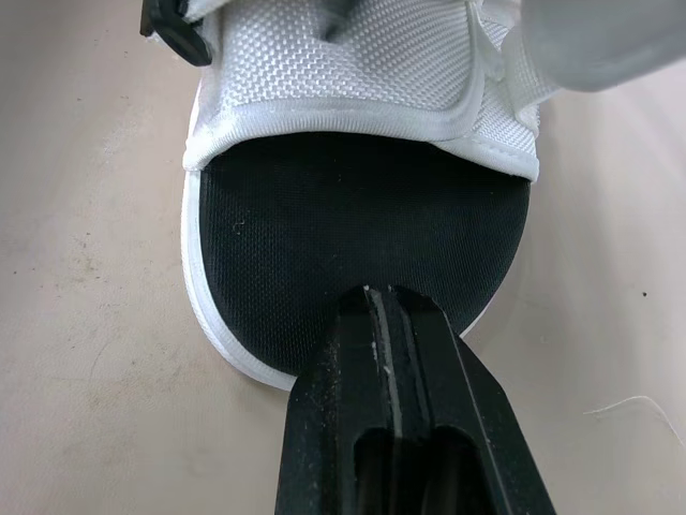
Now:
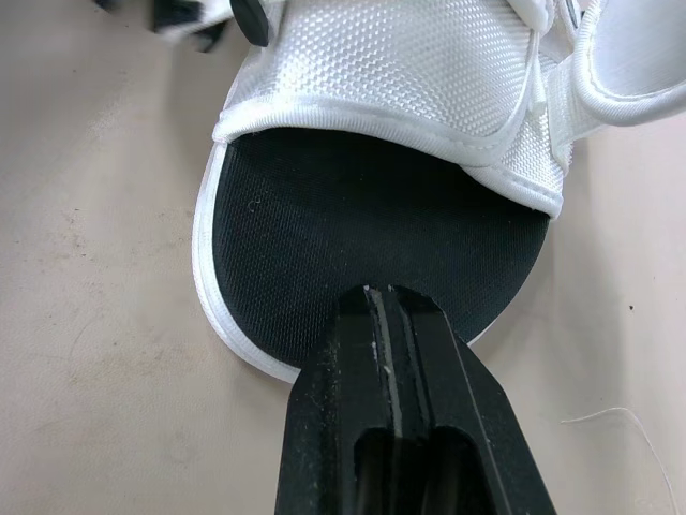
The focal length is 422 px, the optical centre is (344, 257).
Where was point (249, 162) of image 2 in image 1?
moved
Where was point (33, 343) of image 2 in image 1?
[54, 367]
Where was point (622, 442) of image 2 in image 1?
[645, 431]
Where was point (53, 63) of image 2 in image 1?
[57, 94]
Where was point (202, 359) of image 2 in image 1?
[218, 373]
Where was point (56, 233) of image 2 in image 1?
[70, 258]
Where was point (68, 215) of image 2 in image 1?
[80, 239]
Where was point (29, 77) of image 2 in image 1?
[36, 109]
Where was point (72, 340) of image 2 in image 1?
[91, 362]
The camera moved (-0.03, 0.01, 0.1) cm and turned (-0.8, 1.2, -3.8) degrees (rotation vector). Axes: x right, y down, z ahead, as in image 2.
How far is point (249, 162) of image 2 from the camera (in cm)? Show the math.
In image 1: it moved, so can't triangulate
Depth by eye ~ 9.7 cm
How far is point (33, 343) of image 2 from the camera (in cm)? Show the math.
In image 1: (54, 367)
Lens distortion: small
With the camera's turn undone = (54, 367) rotated by (0.8, -1.2, 3.8) degrees = (35, 342)
Parallax in x = 35 - 33 = 2 px, too small to triangulate
Depth by eye ~ 8.5 cm
